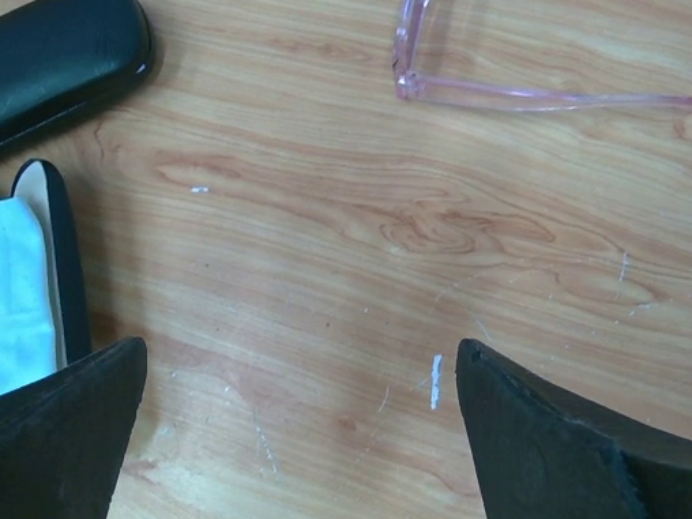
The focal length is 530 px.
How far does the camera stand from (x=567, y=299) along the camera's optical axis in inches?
10.02

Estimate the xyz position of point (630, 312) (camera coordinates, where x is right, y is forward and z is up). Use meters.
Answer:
(0.132, 0.251, -0.025)

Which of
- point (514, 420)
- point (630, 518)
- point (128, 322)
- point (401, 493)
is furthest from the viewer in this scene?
point (128, 322)

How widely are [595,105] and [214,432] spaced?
0.249 metres

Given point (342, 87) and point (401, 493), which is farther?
point (342, 87)

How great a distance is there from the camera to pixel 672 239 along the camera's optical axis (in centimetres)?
25.3

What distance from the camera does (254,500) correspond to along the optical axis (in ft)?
0.842

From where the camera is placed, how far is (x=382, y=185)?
0.889ft

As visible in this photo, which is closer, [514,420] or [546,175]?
[514,420]

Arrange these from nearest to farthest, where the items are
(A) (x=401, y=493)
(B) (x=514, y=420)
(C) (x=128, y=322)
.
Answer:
(B) (x=514, y=420) < (A) (x=401, y=493) < (C) (x=128, y=322)

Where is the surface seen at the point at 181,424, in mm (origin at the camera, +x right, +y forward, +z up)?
(-85, 265, -85)

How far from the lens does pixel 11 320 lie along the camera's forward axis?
0.874ft

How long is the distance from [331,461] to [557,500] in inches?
7.27

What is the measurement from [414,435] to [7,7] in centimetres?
33.5

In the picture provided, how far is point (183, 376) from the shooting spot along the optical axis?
0.269m

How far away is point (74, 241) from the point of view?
0.251 meters

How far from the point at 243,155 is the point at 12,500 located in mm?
220

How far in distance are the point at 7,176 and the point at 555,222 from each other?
297mm

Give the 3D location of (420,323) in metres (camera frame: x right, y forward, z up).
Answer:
(0.036, 0.260, -0.031)

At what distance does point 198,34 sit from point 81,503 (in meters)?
0.258

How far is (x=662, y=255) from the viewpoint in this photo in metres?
0.253

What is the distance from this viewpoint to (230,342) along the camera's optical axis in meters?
0.268

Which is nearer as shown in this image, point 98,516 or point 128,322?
point 98,516
